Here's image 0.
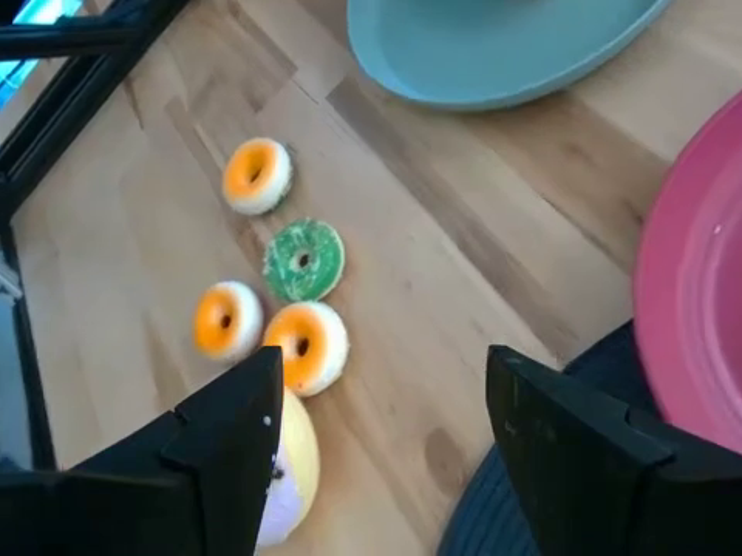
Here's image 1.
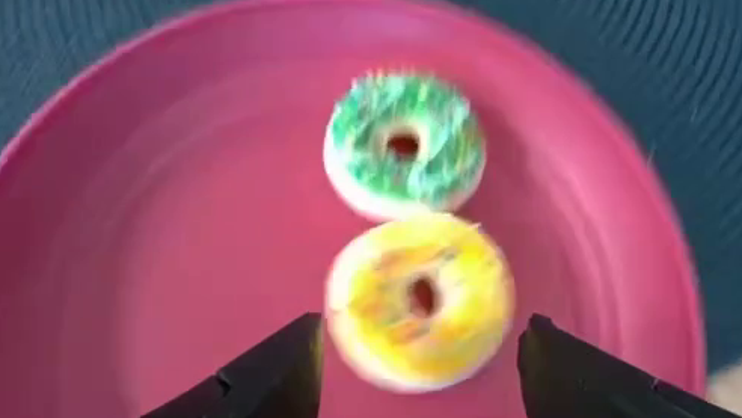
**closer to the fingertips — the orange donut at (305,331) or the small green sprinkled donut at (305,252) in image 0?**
orange donut

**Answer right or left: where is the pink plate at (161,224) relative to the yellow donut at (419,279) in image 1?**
left

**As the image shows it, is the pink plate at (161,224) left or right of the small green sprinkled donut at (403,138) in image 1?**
left

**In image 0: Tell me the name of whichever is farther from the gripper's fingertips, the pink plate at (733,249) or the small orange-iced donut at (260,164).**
small orange-iced donut

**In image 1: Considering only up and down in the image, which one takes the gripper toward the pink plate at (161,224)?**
up

